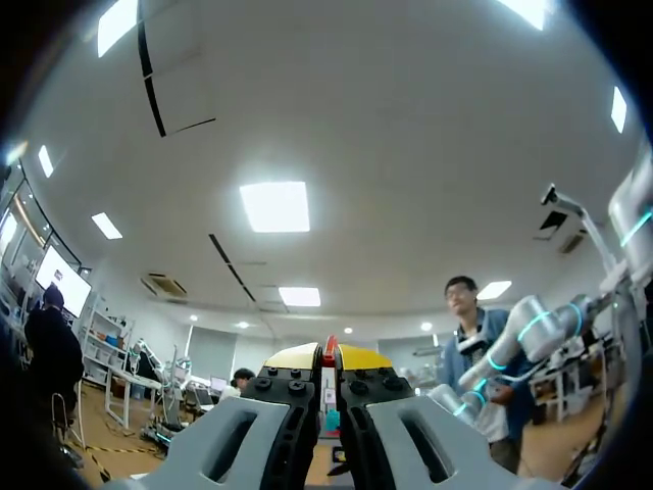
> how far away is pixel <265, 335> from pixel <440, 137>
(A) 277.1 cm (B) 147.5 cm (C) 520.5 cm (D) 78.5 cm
C
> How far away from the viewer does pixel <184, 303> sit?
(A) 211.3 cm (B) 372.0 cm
B
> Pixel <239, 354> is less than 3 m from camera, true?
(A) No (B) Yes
A
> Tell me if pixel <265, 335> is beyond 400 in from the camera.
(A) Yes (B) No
B
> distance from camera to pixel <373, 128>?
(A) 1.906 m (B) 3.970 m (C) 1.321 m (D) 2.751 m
C
